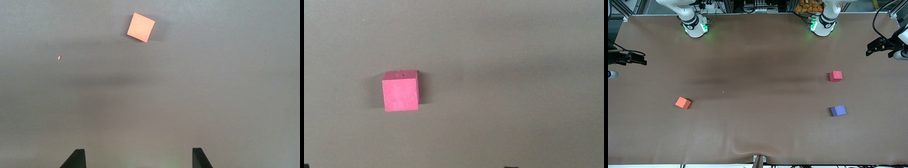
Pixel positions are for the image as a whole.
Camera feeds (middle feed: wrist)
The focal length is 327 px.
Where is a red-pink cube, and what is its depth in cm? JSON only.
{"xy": [401, 90], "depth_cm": 57.7}
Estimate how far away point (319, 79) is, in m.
0.632
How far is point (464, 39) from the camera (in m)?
0.617
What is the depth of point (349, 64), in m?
0.626
